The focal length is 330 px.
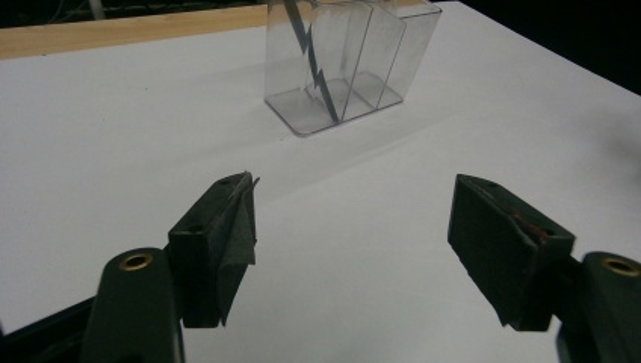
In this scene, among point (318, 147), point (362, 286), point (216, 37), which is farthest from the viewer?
point (216, 37)

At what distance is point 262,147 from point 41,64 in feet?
0.650

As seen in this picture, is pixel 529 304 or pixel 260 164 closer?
pixel 529 304

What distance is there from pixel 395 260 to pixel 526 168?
0.171 m

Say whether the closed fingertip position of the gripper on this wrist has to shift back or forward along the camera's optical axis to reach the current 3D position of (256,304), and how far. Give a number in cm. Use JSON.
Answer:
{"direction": "forward", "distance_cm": 5.3}

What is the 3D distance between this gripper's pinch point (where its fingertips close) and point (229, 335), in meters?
0.094

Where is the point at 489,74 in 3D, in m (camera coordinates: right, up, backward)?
(0.203, 0.130, -0.395)

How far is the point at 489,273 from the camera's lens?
0.082 metres

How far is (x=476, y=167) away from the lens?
0.275m

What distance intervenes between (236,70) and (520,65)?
36.7 centimetres

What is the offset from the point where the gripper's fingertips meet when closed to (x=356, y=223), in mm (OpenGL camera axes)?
(13, -19, -101)

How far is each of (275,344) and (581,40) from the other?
0.751 meters

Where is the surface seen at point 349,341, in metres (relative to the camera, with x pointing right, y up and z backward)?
(0.014, -0.079, -0.163)

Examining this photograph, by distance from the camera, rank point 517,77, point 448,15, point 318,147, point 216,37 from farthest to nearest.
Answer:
point 448,15 > point 517,77 > point 216,37 > point 318,147

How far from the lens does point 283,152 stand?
247mm

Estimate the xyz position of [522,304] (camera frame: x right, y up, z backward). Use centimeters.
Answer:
(4.3, -2.6, -7.0)

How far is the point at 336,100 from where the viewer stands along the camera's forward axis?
0.252 m

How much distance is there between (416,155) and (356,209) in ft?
0.279

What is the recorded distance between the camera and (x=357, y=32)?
21.3 centimetres

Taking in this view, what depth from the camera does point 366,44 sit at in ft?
0.746

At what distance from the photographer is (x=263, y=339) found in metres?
0.156

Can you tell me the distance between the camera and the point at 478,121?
1.057ft

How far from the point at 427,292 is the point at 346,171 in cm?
10.0

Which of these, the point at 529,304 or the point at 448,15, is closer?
the point at 529,304

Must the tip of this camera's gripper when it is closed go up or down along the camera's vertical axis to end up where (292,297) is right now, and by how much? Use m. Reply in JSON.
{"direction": "down", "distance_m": 0.053}

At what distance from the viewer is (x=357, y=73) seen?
0.798ft

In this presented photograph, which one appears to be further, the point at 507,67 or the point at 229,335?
the point at 507,67
